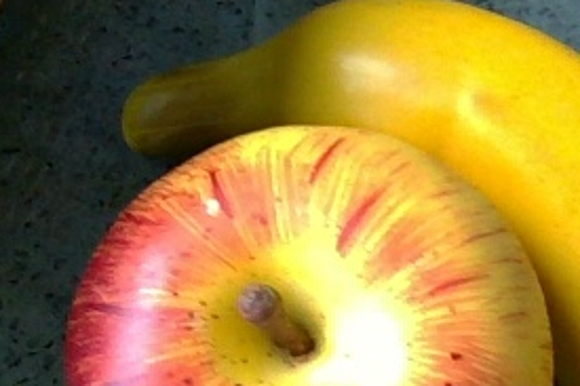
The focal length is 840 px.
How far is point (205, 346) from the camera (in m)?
0.112
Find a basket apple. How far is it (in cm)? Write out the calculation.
Position in the image: (313, 363)
Endpoints: (68, 371), (551, 371)
Size in pixels = 551 - 68 = 483 px
True size ≈ 6.7 cm
Distance from the camera = focal length * true size / size in pixels = 840 * 6.7 / 483 = 11.7 cm
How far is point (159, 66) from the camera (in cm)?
18.8
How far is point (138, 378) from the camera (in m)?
0.111
